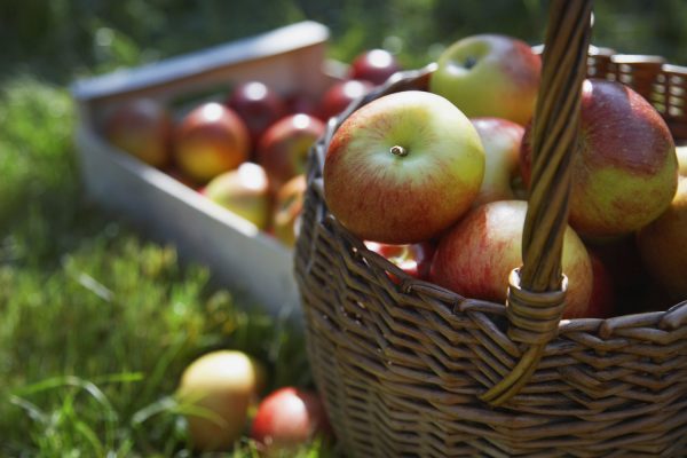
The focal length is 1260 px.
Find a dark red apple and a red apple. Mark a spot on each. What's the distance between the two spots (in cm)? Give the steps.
Dark red apple: at (617, 163), depth ≈ 63.1 cm
Red apple: at (403, 168), depth ≈ 62.7 cm
Difference across the image ≈ 10.7 cm
Depth difference = 63.1 - 62.7 = 0.4 cm
Straight-line distance = √(difference across the image² + depth difference²) = √(10.7² + 0.4²) = 10.7 cm
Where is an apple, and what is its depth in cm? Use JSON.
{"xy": [502, 253], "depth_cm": 61.6}
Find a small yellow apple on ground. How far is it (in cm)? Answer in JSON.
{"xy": [219, 397], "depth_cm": 78.3}
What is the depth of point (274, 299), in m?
0.917
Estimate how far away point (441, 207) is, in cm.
63.1
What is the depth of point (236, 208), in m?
0.992
